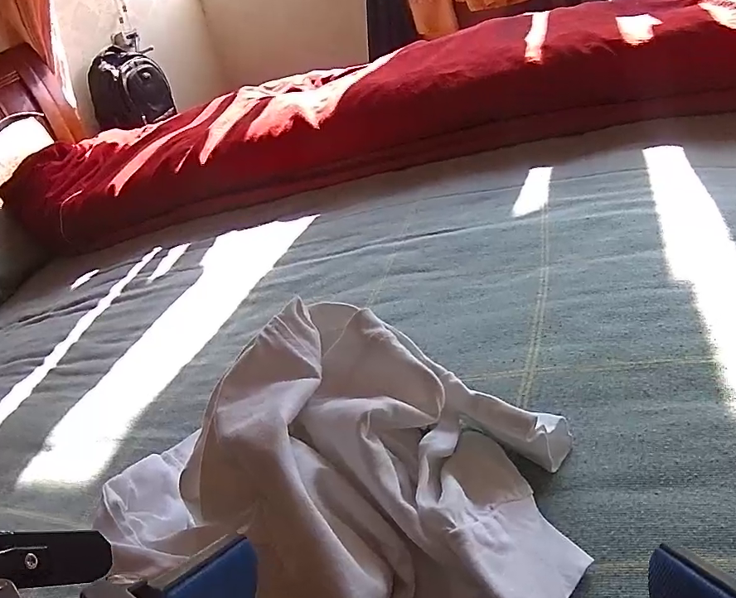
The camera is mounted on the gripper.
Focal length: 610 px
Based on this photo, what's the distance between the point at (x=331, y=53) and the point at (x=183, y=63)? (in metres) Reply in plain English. The point at (x=331, y=53) and the point at (x=183, y=63) sit about 0.62 m from each other.
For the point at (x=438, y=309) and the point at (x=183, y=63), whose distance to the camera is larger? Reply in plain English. Ranking the point at (x=438, y=309) and the point at (x=183, y=63) by depth, the farther comes out as the point at (x=183, y=63).
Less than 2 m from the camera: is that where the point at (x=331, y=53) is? no
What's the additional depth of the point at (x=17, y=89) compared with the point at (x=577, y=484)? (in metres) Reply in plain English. In this image, the point at (x=17, y=89) is behind the point at (x=577, y=484) by roughly 1.21 m.
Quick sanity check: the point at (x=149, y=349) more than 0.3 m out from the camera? yes
